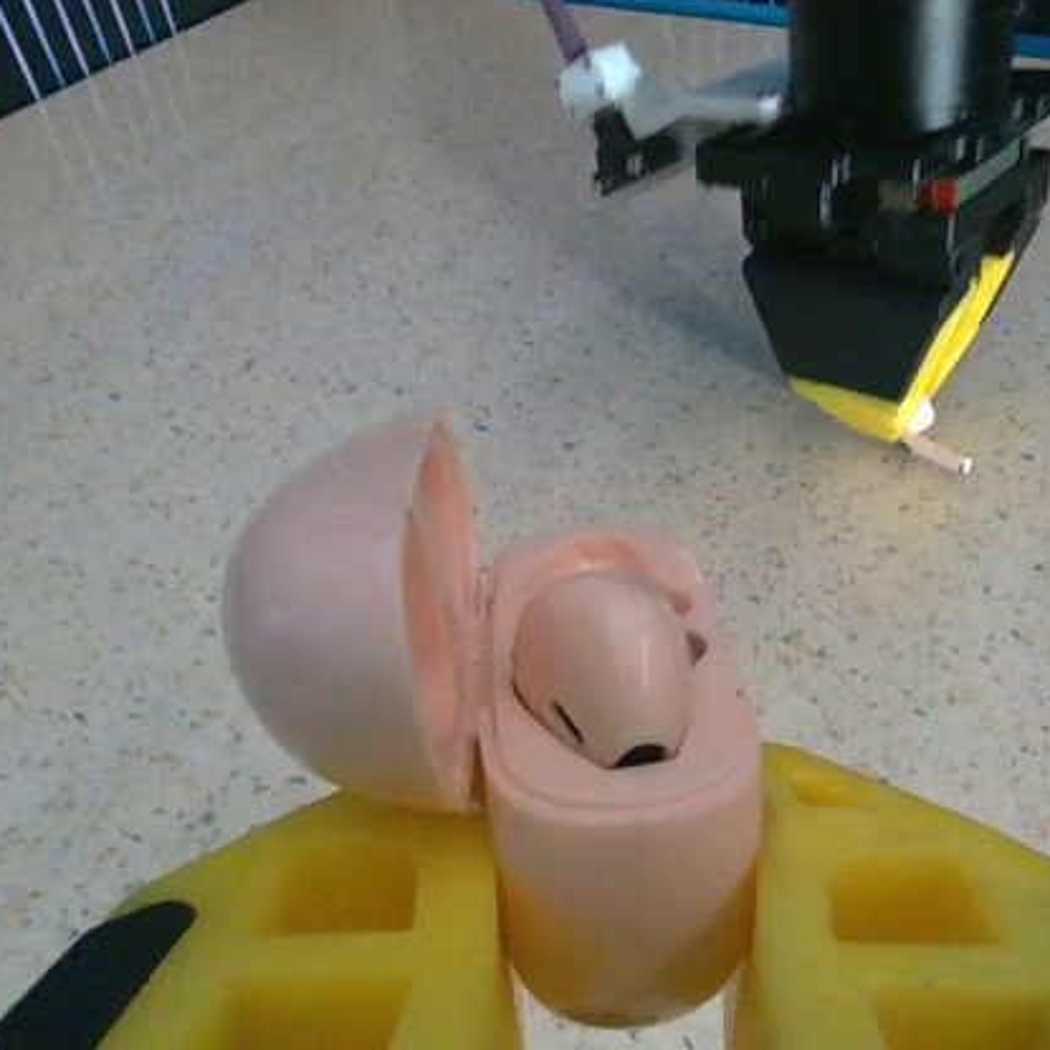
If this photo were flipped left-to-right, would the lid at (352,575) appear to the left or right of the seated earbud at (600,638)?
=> Right.
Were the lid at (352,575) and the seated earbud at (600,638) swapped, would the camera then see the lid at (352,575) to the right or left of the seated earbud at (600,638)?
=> Right.
